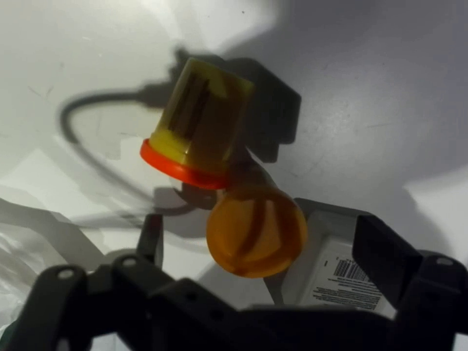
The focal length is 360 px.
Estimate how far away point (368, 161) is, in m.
0.23
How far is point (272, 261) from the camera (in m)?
0.19
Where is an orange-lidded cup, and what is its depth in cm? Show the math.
Location: (256, 231)
Endpoints: (206, 230), (306, 230)
Size in pixels = 306 − 206 = 100 px
True size ≈ 5.3 cm
Depth = focal length × true size ÷ size in pixels = 360 × 5.3 ÷ 100 = 19.1 cm
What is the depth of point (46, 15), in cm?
19.6
